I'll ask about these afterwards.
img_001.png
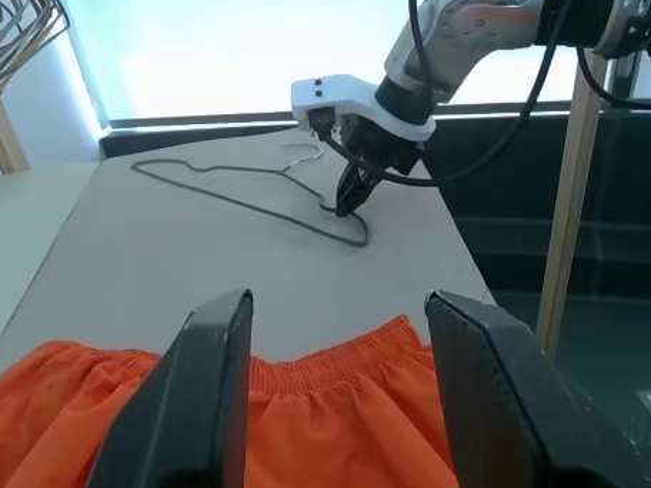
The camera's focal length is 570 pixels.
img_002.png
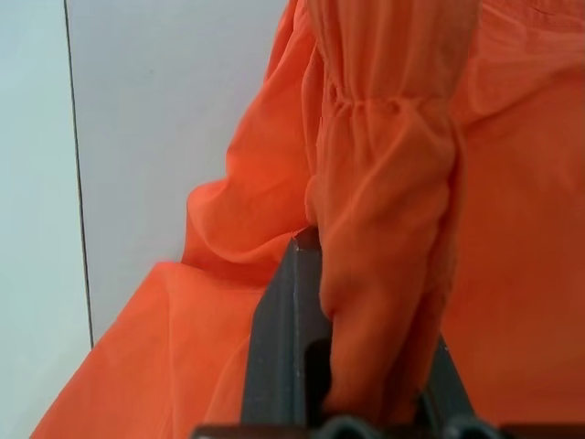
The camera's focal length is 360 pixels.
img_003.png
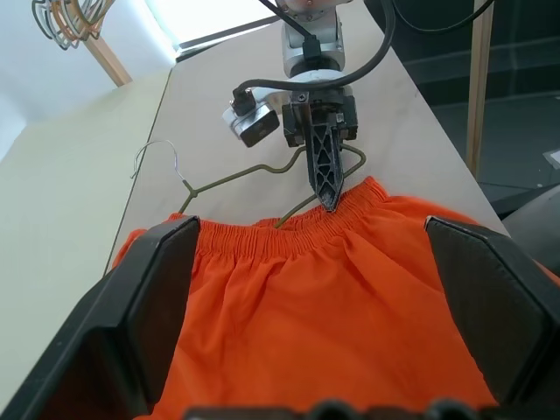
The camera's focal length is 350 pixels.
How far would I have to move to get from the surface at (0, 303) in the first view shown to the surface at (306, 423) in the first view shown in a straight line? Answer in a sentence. I'd say 327 millimeters.
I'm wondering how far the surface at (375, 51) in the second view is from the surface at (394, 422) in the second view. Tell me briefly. Estimated: 67 millimeters.
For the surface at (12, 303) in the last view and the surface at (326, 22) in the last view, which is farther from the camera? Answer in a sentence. That would be the surface at (12, 303) in the last view.
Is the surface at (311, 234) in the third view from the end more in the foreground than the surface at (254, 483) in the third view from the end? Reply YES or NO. NO.
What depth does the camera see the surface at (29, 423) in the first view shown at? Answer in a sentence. The surface at (29, 423) in the first view shown sits about 317 millimeters away.
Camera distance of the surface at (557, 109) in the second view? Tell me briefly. About 169 millimeters from the camera.
